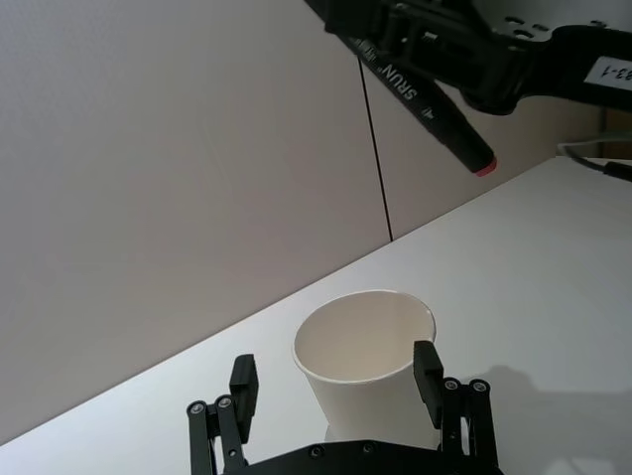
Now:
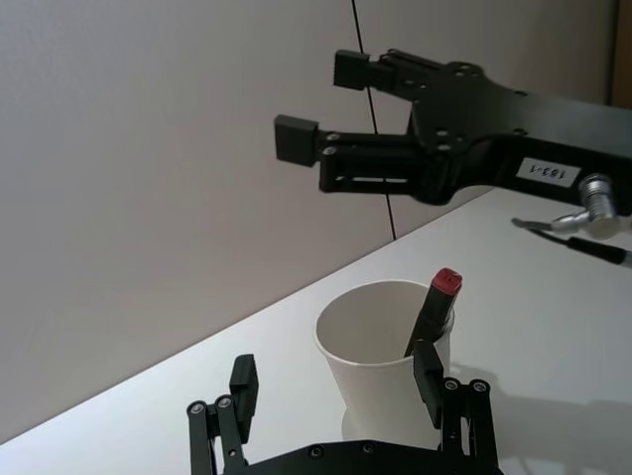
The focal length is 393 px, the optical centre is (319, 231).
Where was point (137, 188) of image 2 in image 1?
[133, 190]
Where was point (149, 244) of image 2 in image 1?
[146, 246]
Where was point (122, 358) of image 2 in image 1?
[119, 360]
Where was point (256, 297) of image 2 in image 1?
[254, 298]
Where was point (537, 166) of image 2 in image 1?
moved
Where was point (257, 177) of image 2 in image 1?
[254, 178]
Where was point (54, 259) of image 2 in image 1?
[50, 262]
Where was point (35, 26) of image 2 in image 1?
[29, 28]
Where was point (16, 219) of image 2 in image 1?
[12, 221]
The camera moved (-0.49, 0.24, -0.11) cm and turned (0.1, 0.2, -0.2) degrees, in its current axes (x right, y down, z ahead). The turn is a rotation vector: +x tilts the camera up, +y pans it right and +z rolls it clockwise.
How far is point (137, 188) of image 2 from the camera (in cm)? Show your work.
In image 1: (133, 190)
Lens distortion: small
With the camera's turn undone = (133, 190) rotated by (-0.1, -0.2, 0.2) degrees = (131, 190)
Parallax in x = 131 - 137 = -6 px, too small to triangulate
Estimated depth: about 39.4 cm
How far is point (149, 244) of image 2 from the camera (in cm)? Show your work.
In image 1: (146, 246)
Lens distortion: small
With the camera's turn undone = (146, 246) rotated by (-0.1, -0.2, 0.2) degrees = (144, 246)
Parallax in x = 144 - 149 = -5 px, too small to triangulate
Estimated depth: about 41.3 cm
